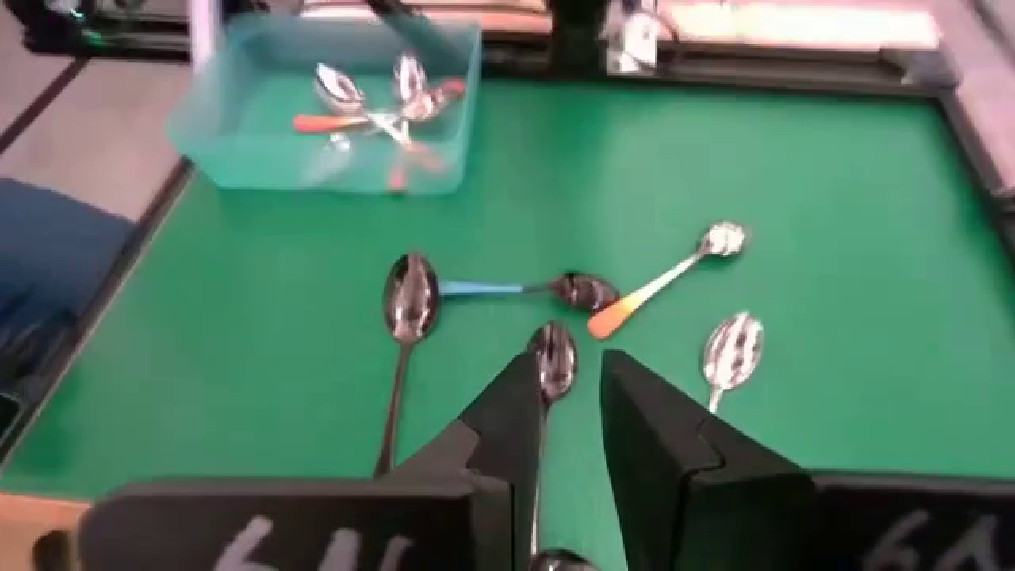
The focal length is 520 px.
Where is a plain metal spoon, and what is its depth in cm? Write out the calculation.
Location: (735, 346)
Endpoints: (707, 379), (761, 323)
Size in pixels = sqrt((761 - 707)^2 + (379 - 323)^2) = 78 px
Actual size ≈ 5.6 cm
Distance = focal length * actual size / size in pixels = 520 * 5.6 / 78 = 37.3 cm
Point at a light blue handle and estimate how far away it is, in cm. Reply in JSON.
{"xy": [452, 287], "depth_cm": 40.6}
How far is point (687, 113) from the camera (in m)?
0.52
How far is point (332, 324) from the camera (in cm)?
39.8
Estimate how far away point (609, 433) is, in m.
0.10
